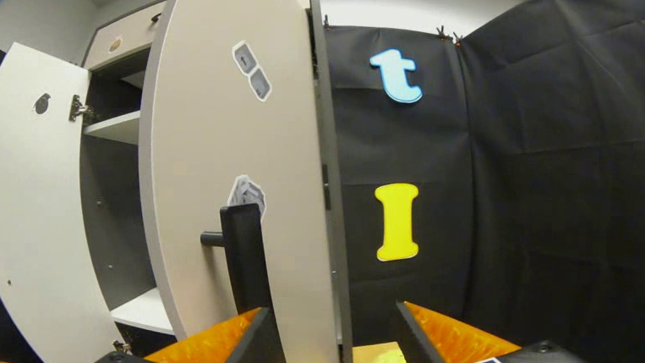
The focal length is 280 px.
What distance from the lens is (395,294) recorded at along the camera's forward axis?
3.200 ft

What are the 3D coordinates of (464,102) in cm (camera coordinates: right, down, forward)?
(61.6, -39.2, 102.1)

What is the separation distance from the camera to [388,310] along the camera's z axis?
3.184 ft

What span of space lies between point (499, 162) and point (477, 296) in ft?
2.09

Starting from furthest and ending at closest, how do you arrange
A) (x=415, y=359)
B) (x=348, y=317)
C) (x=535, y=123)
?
(x=535, y=123)
(x=348, y=317)
(x=415, y=359)

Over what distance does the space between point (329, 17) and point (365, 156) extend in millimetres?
879

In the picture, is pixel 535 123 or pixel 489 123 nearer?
pixel 535 123

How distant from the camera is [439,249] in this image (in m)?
0.99

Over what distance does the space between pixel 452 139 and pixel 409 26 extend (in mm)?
721

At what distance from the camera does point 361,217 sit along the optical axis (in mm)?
978

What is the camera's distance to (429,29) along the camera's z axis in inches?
44.30

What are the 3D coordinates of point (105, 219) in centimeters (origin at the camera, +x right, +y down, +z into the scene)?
(-47.8, 9.1, 45.0)

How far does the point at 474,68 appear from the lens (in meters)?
0.95

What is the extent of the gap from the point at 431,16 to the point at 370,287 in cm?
175.2

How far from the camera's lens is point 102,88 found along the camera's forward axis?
1.409ft

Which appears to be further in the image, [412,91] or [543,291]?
[412,91]

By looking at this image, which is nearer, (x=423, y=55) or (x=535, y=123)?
(x=535, y=123)

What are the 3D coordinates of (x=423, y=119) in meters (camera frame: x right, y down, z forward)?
(0.405, -0.282, 1.007)

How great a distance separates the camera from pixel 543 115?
63.7 centimetres

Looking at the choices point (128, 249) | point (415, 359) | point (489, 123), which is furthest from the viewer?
point (489, 123)

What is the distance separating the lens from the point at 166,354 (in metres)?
0.08

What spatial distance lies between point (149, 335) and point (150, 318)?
0.15 meters

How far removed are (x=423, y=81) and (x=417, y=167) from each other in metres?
0.43
